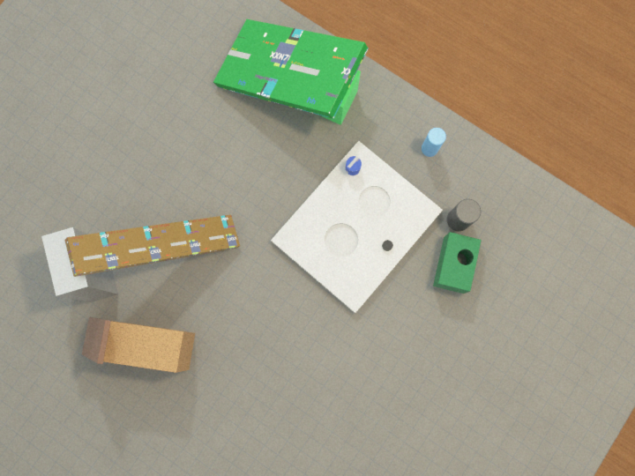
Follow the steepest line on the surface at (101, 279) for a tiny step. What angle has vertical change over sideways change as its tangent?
About 90°.

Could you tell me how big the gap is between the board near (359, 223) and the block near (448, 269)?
About 1 inch.

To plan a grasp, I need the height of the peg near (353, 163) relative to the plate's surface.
About 1 inch.

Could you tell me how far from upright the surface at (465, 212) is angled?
About 90°.

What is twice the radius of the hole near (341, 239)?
About 2 inches.

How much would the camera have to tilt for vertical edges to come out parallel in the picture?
About 81°.

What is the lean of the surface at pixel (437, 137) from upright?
About 90°.

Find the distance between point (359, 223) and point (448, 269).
About 6 inches.

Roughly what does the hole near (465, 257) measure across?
About 1 inch.

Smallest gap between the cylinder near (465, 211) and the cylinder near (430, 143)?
About 3 inches.

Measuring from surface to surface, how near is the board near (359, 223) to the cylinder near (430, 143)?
About 2 inches.

